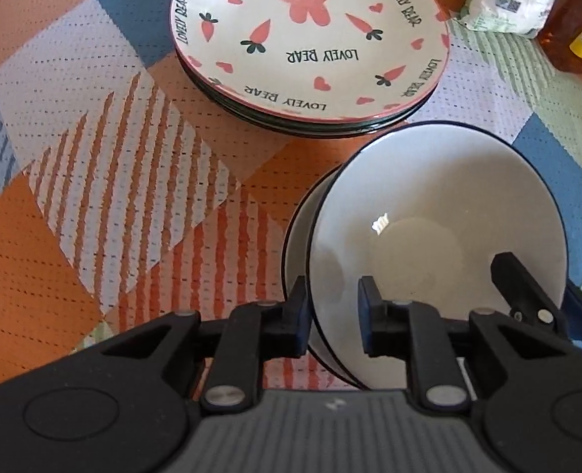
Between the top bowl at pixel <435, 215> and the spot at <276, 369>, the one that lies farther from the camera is the spot at <276, 369>.
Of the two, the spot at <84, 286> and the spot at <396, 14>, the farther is the spot at <396, 14>.
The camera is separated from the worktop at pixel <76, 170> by 0.230 m.
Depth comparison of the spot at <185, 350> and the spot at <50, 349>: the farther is the spot at <50, 349>.
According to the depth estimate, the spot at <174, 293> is 0.220 m from the camera.
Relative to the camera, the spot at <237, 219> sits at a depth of 0.235 m.
